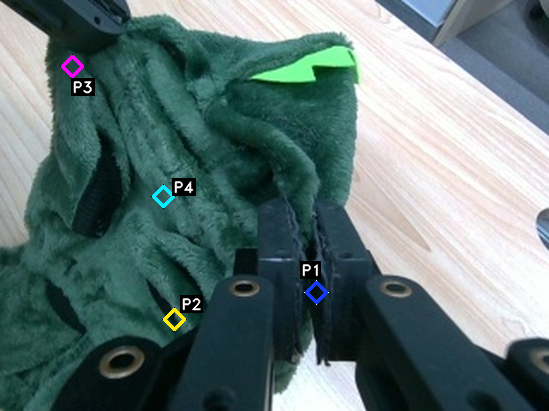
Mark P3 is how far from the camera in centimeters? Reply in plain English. Somewhere near 14.8 centimeters.
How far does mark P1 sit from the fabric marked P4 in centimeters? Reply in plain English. It comes to 8.0 centimeters.
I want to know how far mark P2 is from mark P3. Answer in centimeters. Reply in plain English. It's about 10.9 centimeters.
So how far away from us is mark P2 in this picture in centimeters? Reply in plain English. Looks like 13.7 centimeters.
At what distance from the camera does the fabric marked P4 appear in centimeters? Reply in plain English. Roughly 14.2 centimeters.
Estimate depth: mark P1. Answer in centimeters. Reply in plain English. 8.7 centimeters from the camera.
